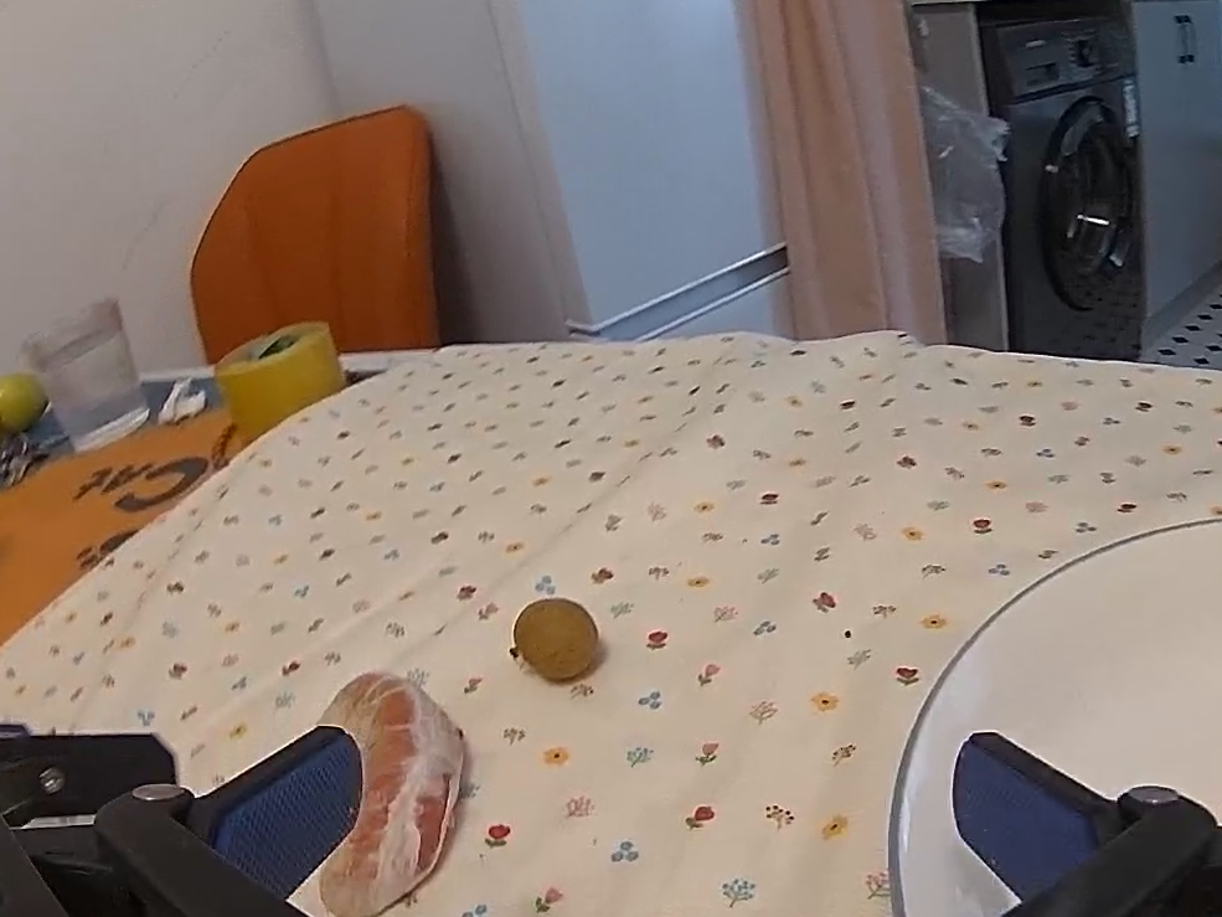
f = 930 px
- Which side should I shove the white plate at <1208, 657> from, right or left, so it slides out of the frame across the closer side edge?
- left
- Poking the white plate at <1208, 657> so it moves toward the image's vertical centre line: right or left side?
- right
